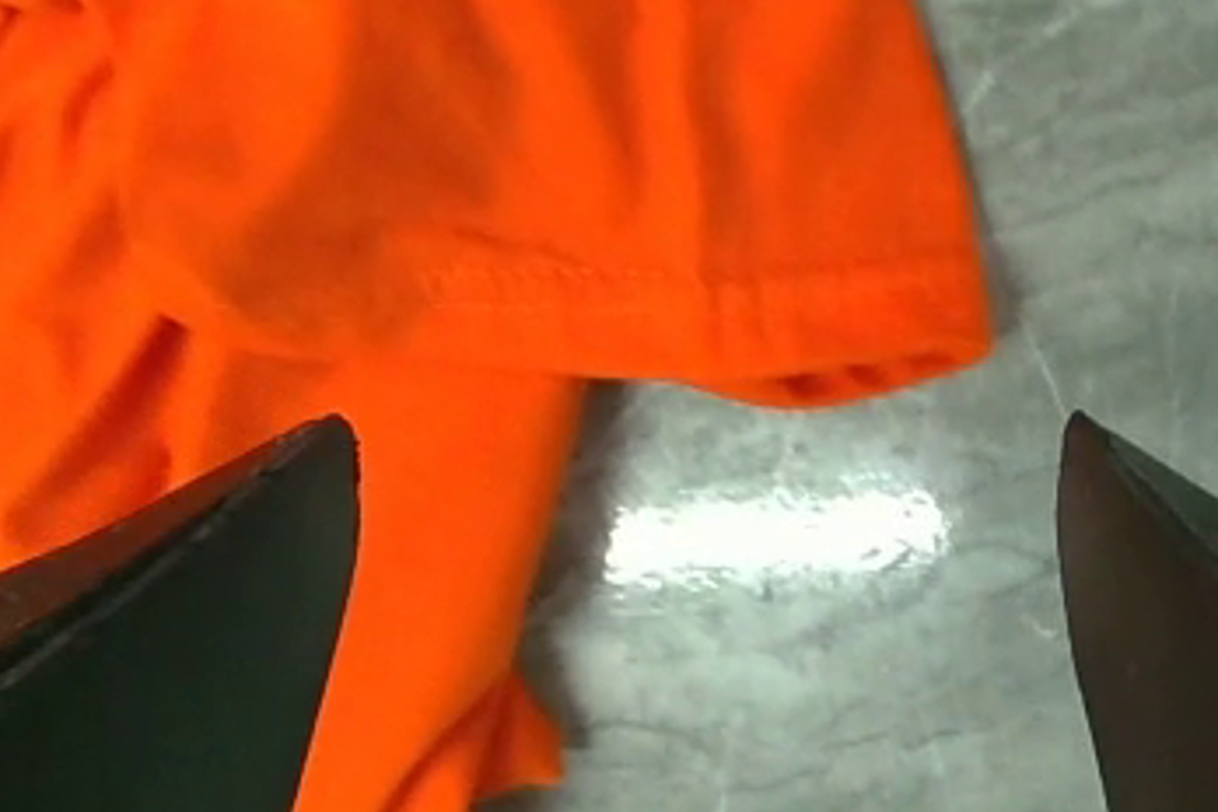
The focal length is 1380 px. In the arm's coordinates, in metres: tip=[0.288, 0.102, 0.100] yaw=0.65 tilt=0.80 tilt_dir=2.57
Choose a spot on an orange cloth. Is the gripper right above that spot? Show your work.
Orange cloth: at (376, 12)
Spot straight below the gripper: (873, 346)
Offset right in the picture ≈ -0.069 m
Offset up in the picture ≈ 0.051 m
Picture right, in the arm's axes = (cos(yaw), sin(yaw)) = (cos(0.65), sin(0.65)) = (0.796, 0.605)
Picture up, in the arm's axes = (-sin(yaw), cos(yaw)) = (-0.605, 0.796)
Move = offset right × picture right + offset up × picture up = -0.069 × (0.796, 0.605) + 0.051 × (-0.605, 0.796) = (-0.086, -0.001) m
Target = tip + move = (0.288, 0.102) + (-0.086, -0.001) = (0.202, 0.101) m
Distance to move = √((-0.086)² + (-0.001)²) = 0.086 m
Lined up (within 0.02 m)? 0.086 ≥ 0.02, so no
